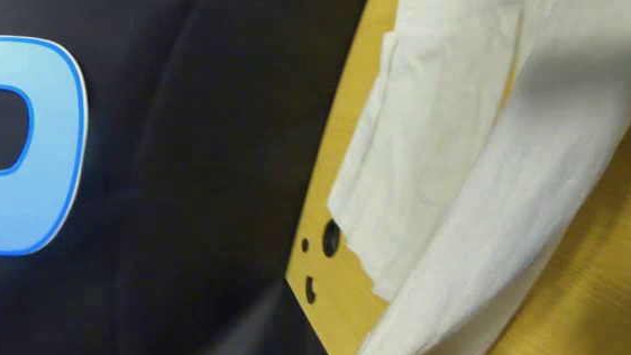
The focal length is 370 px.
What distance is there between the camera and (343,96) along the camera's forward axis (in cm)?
48.8

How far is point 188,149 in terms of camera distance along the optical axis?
410 mm

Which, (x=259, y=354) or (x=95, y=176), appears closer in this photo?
(x=95, y=176)

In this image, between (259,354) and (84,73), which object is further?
(259,354)

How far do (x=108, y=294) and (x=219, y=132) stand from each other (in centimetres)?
27.5

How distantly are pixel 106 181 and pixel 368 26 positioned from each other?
1.332 feet

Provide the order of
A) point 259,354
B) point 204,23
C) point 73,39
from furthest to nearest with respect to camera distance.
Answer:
point 259,354, point 204,23, point 73,39

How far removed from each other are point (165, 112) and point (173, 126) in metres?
0.021

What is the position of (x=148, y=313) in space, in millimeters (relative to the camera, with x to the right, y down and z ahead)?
(-233, 201, 419)

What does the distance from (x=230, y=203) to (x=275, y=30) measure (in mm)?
260

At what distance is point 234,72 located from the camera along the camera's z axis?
414mm

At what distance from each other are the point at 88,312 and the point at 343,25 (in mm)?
559

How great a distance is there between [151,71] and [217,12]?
0.109 meters

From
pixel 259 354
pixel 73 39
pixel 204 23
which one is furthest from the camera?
pixel 259 354

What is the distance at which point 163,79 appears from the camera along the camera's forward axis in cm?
36.9

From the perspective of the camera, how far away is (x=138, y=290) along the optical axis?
408mm

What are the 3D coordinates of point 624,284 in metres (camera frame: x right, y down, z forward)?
(0.152, 0.056, 0.121)

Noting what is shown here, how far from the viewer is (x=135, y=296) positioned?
1.330 ft

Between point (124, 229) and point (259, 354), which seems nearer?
point (124, 229)

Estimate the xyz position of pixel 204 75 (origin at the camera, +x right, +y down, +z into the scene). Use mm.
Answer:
(-131, -137, 396)

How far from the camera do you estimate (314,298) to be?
0.447 metres

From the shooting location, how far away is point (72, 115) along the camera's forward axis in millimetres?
315

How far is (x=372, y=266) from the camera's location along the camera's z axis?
1.106 ft
